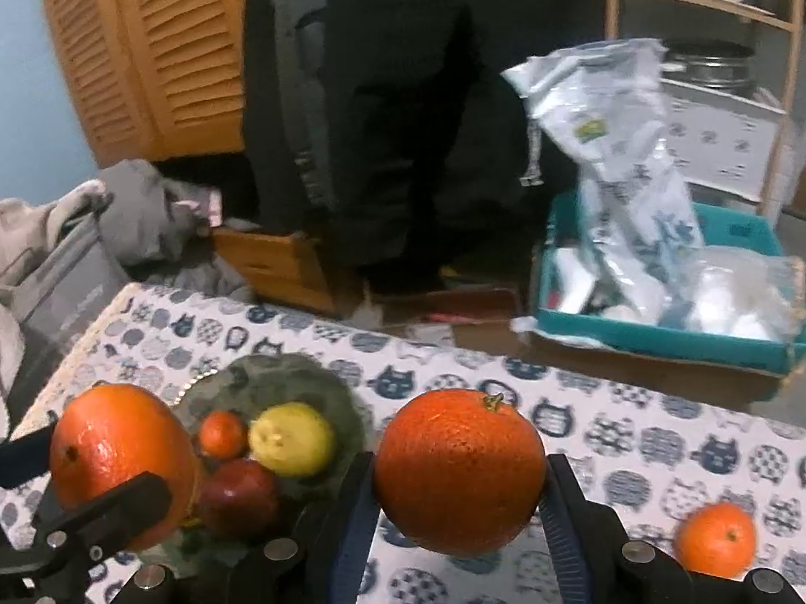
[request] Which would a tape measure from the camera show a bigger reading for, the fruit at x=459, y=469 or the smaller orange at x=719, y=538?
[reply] the smaller orange
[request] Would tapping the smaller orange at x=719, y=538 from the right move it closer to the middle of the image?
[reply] yes
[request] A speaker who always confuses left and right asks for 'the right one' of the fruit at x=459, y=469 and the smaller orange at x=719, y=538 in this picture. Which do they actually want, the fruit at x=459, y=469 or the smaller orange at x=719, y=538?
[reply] the fruit
